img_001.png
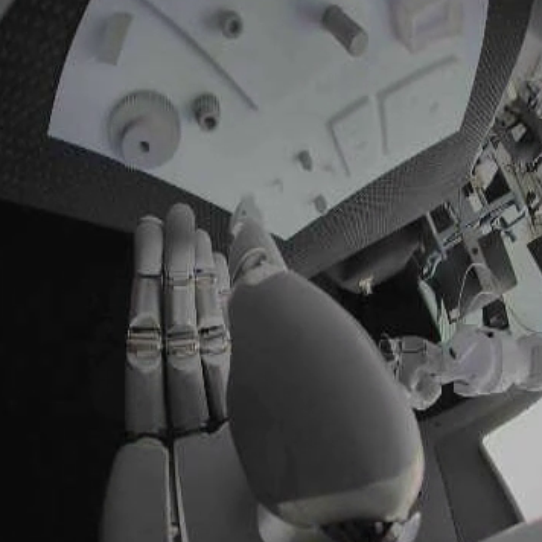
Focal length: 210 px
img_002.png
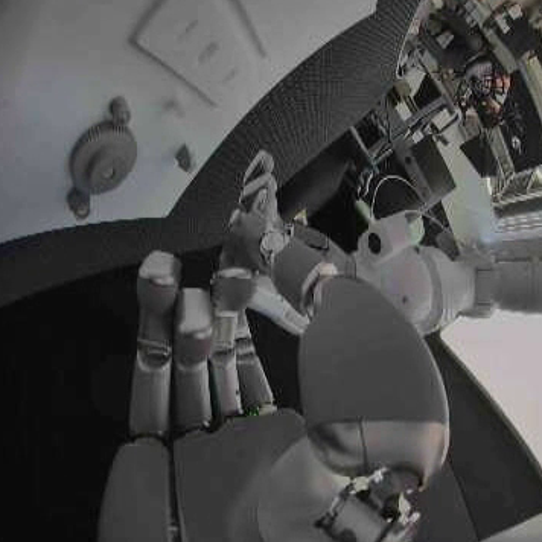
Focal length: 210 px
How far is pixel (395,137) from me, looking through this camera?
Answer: approx. 0.915 m
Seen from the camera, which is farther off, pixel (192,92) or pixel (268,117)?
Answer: pixel (268,117)
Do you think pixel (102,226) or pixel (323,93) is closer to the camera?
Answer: pixel (102,226)
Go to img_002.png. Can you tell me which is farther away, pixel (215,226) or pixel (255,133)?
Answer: pixel (215,226)
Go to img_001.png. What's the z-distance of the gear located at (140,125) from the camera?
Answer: approx. 0.136 m
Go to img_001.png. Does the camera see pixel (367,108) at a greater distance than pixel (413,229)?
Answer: nope
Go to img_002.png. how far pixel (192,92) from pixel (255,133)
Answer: approx. 0.150 m
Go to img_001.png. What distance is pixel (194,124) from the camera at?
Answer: approx. 0.160 m
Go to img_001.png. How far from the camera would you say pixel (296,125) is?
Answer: approx. 0.197 m
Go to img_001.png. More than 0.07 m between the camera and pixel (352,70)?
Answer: yep
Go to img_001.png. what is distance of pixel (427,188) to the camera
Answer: approx. 0.410 m
